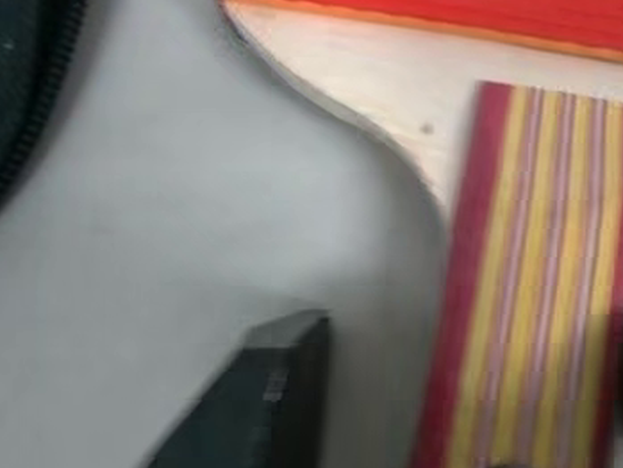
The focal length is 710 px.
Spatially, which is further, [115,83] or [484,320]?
[115,83]

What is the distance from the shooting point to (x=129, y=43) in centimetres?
12.7

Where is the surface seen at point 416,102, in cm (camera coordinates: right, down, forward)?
(1.6, -2.0, 10.6)

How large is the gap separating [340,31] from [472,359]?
0.190ft

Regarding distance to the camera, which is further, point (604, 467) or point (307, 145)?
point (307, 145)

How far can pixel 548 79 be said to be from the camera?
0.358ft

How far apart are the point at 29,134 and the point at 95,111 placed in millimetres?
11

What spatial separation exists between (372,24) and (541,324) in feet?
0.19

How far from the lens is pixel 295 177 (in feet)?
0.39

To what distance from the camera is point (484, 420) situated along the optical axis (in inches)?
3.37

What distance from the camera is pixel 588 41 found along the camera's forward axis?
111mm

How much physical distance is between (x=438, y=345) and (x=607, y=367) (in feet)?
0.07

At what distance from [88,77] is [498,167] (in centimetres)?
7.2

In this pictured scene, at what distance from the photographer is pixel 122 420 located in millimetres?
108

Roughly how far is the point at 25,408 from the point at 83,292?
0.063 feet

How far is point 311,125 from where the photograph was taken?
0.12 metres

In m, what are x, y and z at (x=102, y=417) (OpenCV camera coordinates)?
(-0.031, 0.028, 0.108)

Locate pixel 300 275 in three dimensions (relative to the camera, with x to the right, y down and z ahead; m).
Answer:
(-0.001, 0.007, 0.113)

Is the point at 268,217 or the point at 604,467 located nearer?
the point at 604,467

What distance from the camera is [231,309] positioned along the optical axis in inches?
4.41

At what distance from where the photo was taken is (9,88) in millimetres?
122
